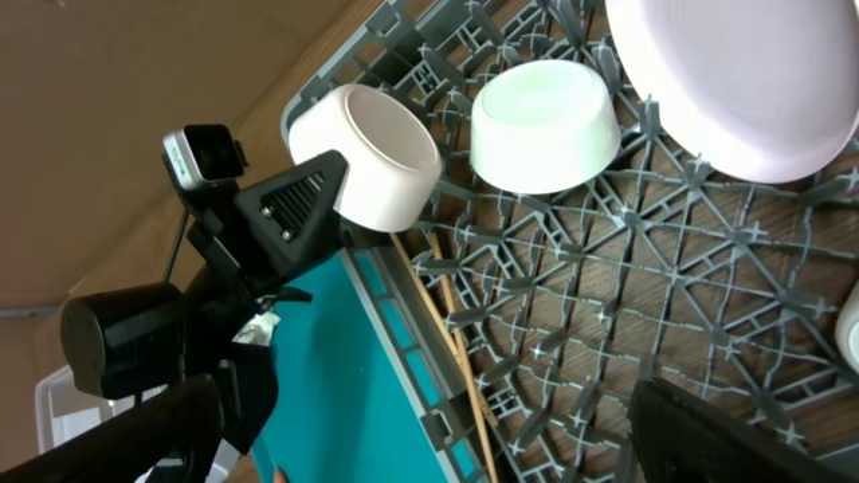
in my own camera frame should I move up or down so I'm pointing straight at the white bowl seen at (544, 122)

up

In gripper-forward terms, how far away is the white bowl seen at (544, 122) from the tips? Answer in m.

0.251 metres

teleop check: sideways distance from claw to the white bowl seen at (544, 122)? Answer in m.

0.084 metres right

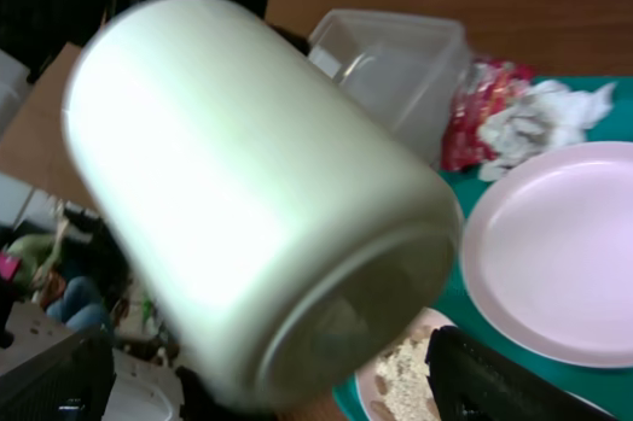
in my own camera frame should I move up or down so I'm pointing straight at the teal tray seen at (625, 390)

down

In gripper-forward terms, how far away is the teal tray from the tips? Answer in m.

0.122 metres

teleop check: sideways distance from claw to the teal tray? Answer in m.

0.246 metres right

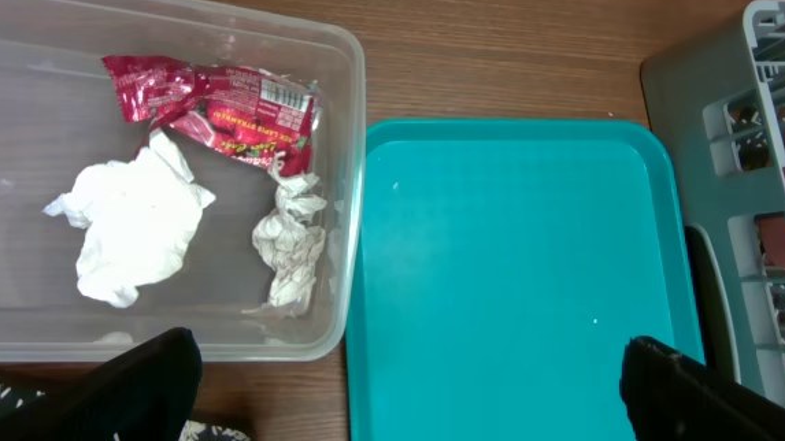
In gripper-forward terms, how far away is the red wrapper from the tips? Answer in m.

0.237 metres

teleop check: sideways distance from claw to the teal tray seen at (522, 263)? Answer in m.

0.091 metres right

